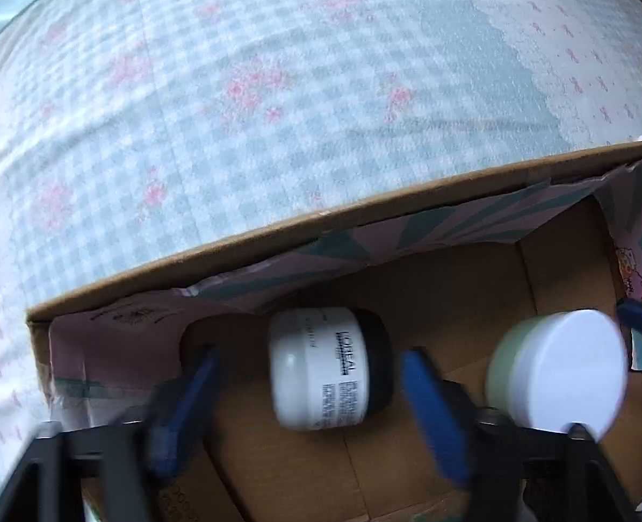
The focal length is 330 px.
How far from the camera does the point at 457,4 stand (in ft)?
0.639

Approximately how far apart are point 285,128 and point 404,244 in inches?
4.16

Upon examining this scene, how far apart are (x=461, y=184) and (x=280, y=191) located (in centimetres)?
11.9

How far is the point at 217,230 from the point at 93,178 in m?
0.107

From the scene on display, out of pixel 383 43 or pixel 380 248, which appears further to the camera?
pixel 383 43

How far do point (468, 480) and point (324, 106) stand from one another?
19.5cm

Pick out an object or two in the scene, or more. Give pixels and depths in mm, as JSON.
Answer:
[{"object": "cardboard box", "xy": [353, 211], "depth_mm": 81}, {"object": "black lid", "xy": [379, 361], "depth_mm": 126}]

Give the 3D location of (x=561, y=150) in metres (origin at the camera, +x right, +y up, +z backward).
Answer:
(0.174, 0.080, -0.184)

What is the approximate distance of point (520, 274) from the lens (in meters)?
0.174

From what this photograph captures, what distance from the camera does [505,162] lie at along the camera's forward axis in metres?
0.183

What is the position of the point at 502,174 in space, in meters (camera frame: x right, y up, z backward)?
(0.051, 0.024, -0.081)

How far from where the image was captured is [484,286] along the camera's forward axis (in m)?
0.173

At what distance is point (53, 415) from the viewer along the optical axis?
74mm

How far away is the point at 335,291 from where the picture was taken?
0.563ft

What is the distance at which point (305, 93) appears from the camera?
0.187 metres

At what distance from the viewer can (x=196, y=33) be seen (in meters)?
0.195

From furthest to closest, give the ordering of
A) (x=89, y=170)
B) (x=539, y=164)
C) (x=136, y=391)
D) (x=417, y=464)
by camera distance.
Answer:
(x=89, y=170) → (x=417, y=464) → (x=136, y=391) → (x=539, y=164)

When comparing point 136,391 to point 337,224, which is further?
point 136,391
